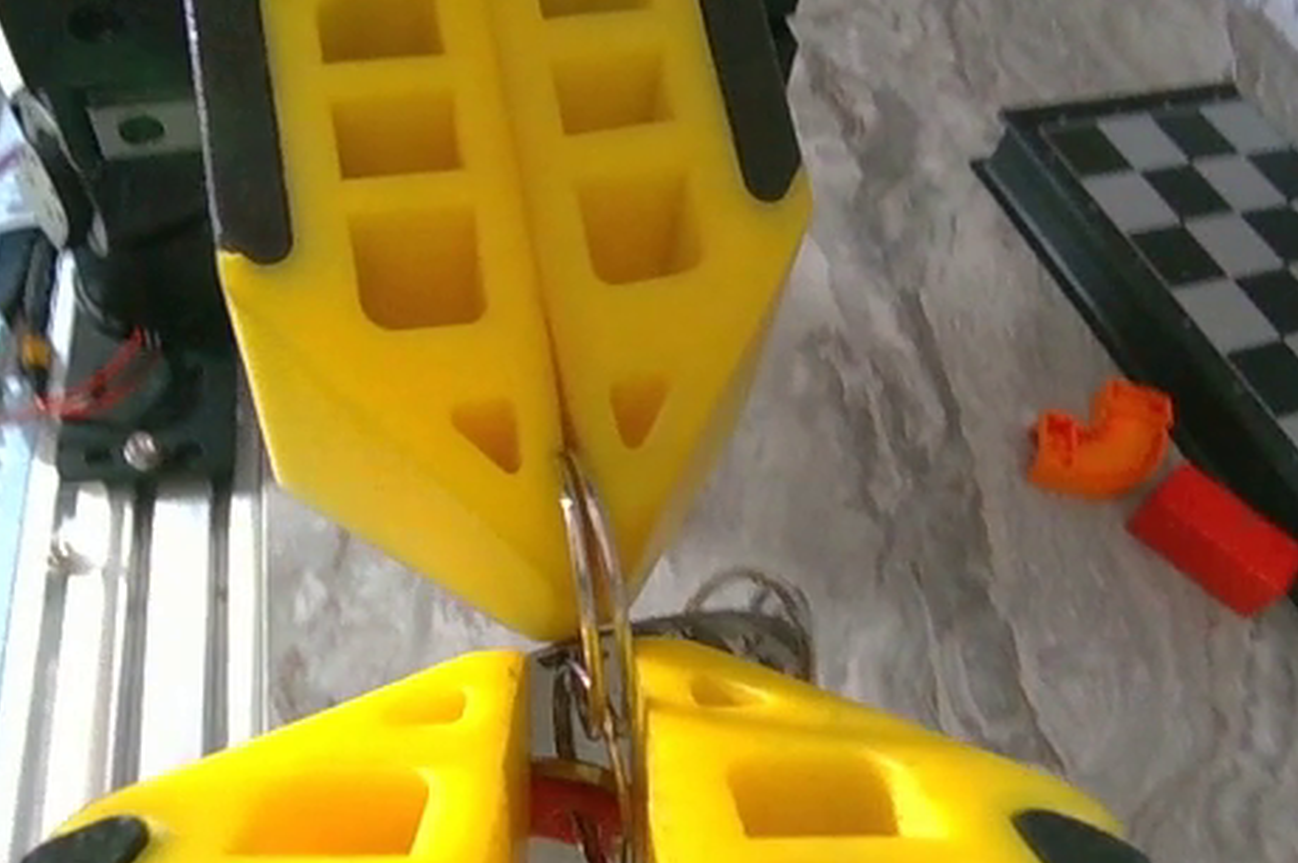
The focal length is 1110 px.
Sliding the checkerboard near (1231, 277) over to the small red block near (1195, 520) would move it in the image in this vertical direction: down.
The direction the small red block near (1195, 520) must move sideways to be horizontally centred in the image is left.
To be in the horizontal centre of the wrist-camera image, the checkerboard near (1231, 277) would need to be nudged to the left.
